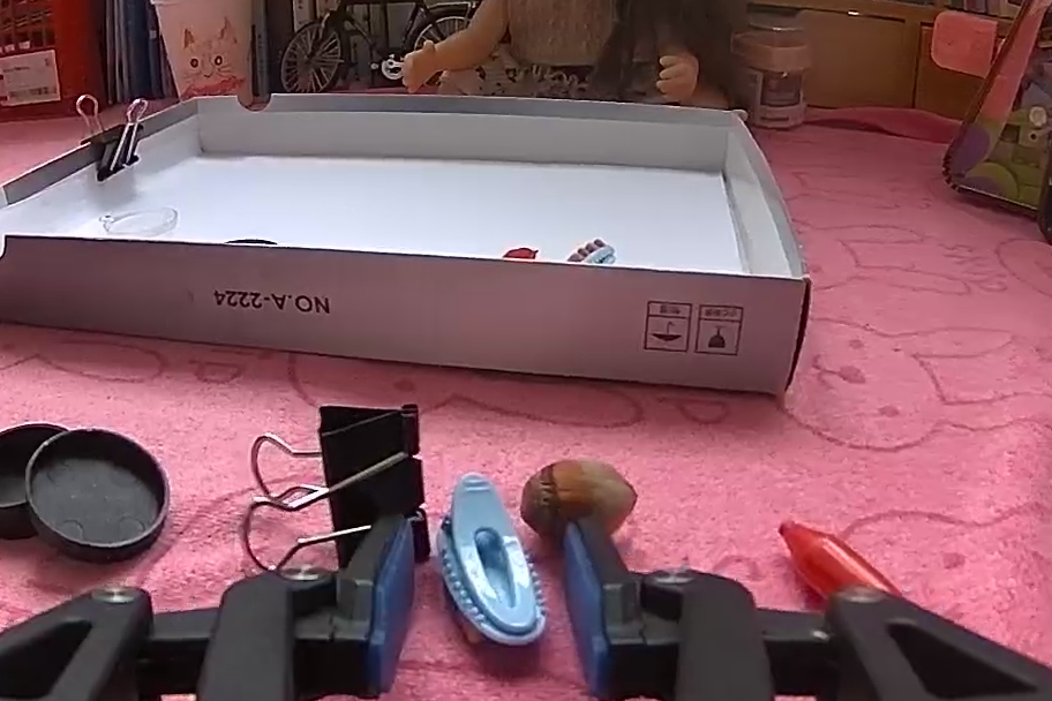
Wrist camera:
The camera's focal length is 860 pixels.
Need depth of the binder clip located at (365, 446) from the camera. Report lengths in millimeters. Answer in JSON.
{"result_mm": 151}

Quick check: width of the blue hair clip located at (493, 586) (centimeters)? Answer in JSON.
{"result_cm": 1.6}

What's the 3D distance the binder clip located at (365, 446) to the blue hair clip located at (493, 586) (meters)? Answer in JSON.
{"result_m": 0.037}

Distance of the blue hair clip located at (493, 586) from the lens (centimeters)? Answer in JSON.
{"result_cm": 15.9}

